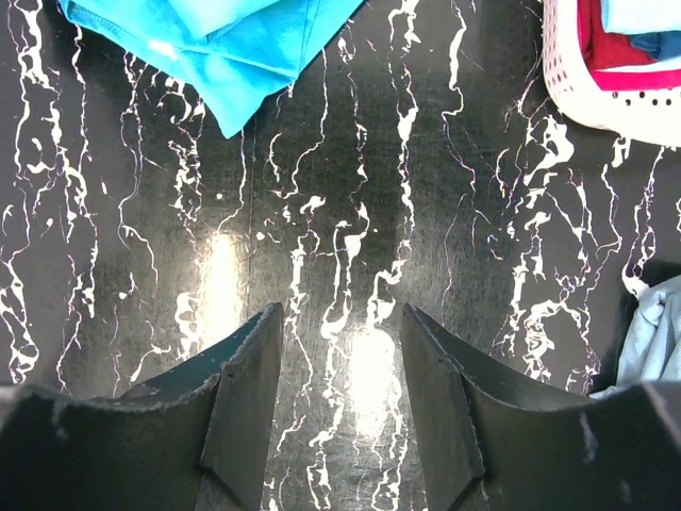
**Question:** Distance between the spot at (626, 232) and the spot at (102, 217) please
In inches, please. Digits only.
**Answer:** 17.7

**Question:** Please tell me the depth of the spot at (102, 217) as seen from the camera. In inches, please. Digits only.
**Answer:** 14.3

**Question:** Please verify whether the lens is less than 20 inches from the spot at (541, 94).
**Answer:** yes

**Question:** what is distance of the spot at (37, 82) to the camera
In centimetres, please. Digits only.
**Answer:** 35.2

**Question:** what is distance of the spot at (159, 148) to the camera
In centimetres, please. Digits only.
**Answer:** 35.4

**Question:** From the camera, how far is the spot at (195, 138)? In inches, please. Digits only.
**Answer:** 13.9

